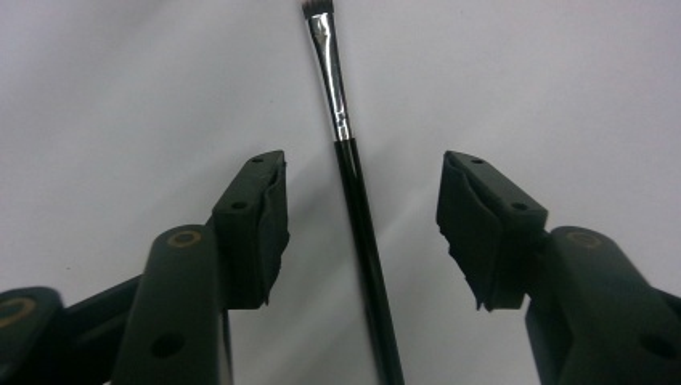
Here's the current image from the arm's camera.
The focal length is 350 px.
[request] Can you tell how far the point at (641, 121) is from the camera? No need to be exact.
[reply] 0.14 metres
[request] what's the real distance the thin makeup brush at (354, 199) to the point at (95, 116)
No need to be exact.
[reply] 0.09 metres
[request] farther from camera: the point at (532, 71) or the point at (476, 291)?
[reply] the point at (532, 71)
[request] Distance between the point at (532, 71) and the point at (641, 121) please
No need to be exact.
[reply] 0.05 metres
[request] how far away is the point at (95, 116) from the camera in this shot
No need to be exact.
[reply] 0.11 metres
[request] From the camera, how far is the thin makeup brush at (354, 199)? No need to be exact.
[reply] 0.12 metres
